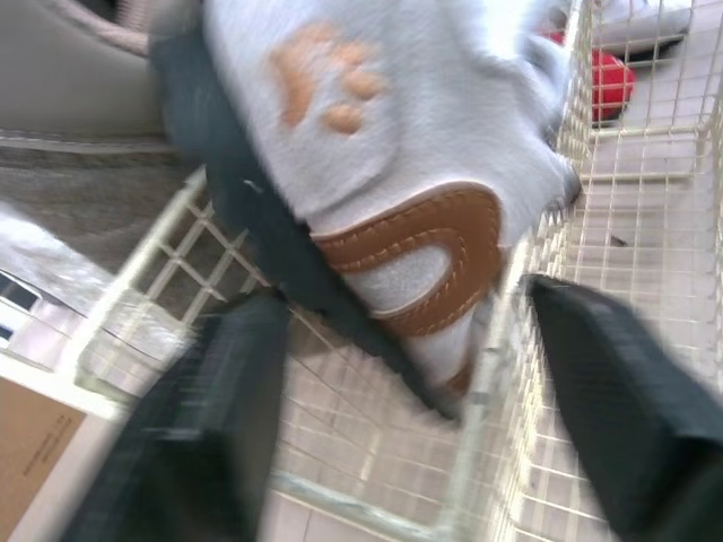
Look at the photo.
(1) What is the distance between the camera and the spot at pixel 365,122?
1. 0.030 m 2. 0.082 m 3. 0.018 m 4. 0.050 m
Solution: 2. 0.082 m
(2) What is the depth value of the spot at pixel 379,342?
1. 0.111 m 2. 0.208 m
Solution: 1. 0.111 m
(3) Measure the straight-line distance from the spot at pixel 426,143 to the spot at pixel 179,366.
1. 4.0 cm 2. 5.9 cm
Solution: 2. 5.9 cm
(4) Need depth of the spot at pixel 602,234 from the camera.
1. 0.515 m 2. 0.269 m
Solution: 2. 0.269 m
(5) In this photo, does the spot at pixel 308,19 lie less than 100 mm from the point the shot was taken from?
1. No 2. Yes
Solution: 2. Yes
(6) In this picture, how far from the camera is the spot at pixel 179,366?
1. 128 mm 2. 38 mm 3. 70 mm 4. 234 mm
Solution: 3. 70 mm
